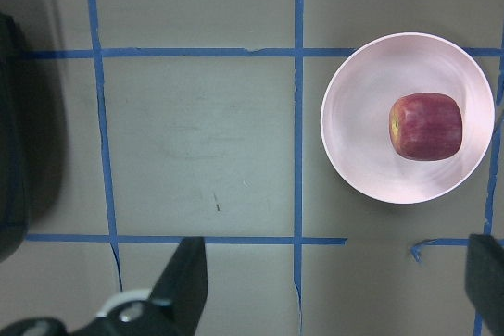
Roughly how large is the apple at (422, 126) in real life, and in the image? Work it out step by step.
Real span ≈ 7.5 cm
Edges: (389, 126), (461, 126)
Span in pixels = 461 − 389 = 72 px
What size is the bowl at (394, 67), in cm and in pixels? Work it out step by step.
Real span ≈ 19.4 cm
Edges: (321, 118), (493, 118)
Span in pixels = 493 − 321 = 172 px
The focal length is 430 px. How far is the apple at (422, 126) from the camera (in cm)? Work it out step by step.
Distance from the camera = focal length × real span ÷ span in pixels = 430 × 7.5 ÷ 72 = 44.8 cm
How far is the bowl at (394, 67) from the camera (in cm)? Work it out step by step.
Distance from the camera = focal length × real span ÷ span in pixels = 430 × 19.4 ÷ 172 = 48.5 cm
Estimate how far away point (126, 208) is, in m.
0.55
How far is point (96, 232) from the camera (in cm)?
55.5
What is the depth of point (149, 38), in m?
0.50
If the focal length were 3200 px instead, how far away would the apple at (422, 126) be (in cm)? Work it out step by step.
Distance from the camera = focal length × real span ÷ span in pixels = 3200 × 7.5 ÷ 72 = 333.3 cm
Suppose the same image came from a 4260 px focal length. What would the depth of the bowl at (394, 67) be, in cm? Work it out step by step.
Distance from the camera = focal length × real span ÷ span in pixels = 4260 × 19.4 ÷ 172 = 480.5 cm
